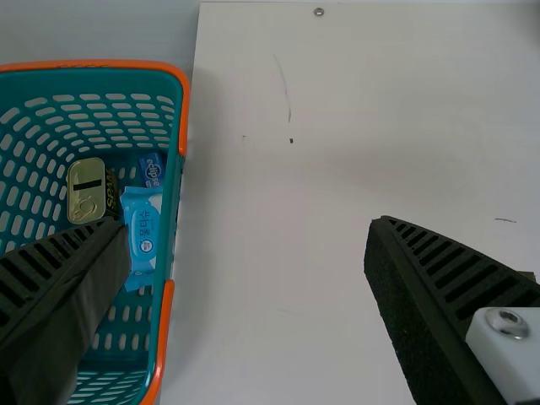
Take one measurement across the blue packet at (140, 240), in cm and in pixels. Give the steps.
True size ≈ 14.1 cm
Edges: (140, 187), (140, 286)
Apparent size = 286 − 187 = 99 px
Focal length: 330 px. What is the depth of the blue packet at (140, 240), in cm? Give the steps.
Depth = focal length × true size ÷ apparent size = 330 × 14.1 ÷ 99 = 47.0 cm
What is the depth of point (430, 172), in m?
0.38
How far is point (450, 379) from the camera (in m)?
0.06
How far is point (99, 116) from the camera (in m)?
0.46
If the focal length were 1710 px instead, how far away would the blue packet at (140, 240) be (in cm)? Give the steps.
Depth = focal length × true size ÷ apparent size = 1710 × 14.1 ÷ 99 = 243.5 cm
